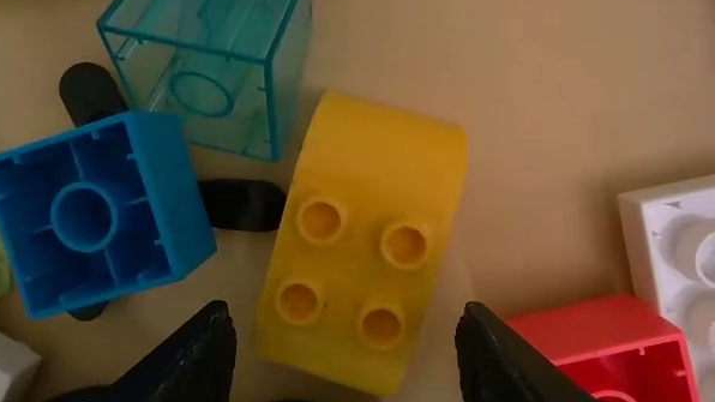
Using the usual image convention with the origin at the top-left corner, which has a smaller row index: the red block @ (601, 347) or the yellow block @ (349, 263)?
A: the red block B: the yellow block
B
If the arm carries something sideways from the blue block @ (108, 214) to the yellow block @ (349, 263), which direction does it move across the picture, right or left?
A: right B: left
A
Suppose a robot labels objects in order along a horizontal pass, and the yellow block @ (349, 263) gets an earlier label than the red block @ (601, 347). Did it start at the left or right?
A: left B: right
A
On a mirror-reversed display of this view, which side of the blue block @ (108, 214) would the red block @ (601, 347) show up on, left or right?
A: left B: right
A
